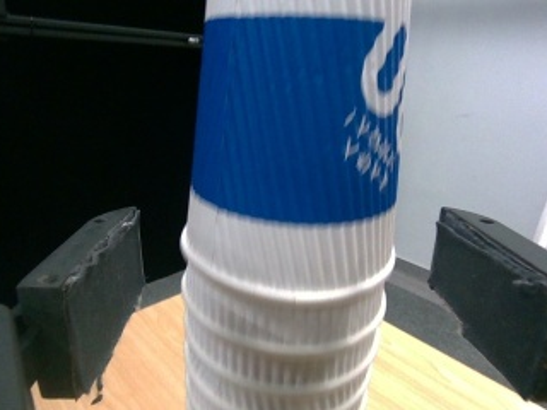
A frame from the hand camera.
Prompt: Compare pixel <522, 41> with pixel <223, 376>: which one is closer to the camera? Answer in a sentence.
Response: Comparing pixel <522, 41> with pixel <223, 376>, the nearer to the camera is pixel <223, 376>.

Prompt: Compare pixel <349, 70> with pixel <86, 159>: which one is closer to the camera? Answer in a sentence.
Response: Comparing pixel <349, 70> with pixel <86, 159>, the nearer to the camera is pixel <349, 70>.

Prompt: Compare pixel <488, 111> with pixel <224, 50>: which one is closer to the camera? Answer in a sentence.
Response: Comparing pixel <488, 111> with pixel <224, 50>, the nearer to the camera is pixel <224, 50>.

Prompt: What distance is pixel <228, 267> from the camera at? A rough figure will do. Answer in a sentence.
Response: Looking through the camera, pixel <228, 267> is about 11 centimeters away.

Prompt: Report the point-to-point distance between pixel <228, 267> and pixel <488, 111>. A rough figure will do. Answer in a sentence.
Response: The Euclidean distance from pixel <228, 267> to pixel <488, 111> measures 172 centimeters.

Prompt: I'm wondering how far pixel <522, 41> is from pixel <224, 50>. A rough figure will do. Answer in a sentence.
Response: From pixel <224, 50> to pixel <522, 41> it is 171 centimeters.

